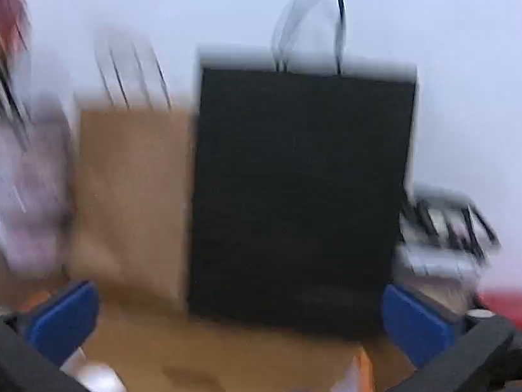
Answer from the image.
In the robot's view, is the black bag located at (299, 154) wider than 4 in?
Options: No | Yes
Answer: Yes
Given that the brown bag located at (137, 152) won't move, must the black bag located at (299, 154) go left or right to reach it?
Options: right | left
Answer: left
